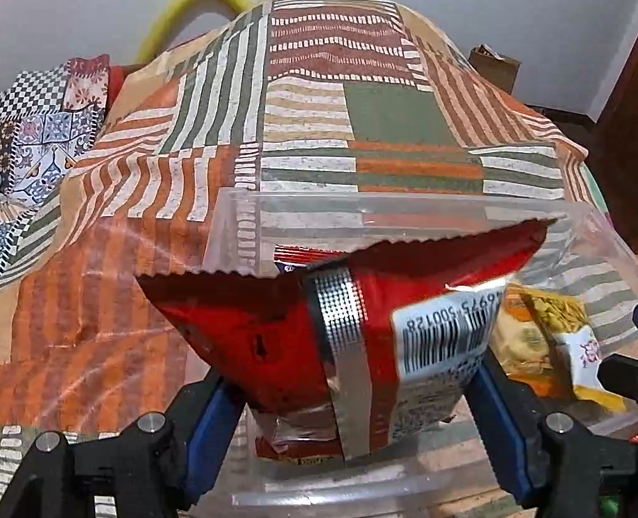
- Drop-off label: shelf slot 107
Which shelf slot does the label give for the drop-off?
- Slot 107
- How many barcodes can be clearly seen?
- There is one clearly visible barcode.
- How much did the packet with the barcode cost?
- Can't tell from the photo
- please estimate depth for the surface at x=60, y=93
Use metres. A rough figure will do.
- 0.63 m
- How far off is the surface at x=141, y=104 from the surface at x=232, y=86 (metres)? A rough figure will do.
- 0.12 m
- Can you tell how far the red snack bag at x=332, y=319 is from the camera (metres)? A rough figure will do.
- 0.07 m
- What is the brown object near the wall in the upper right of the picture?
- A cardboard box
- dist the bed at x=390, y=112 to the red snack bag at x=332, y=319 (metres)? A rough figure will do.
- 0.35 m
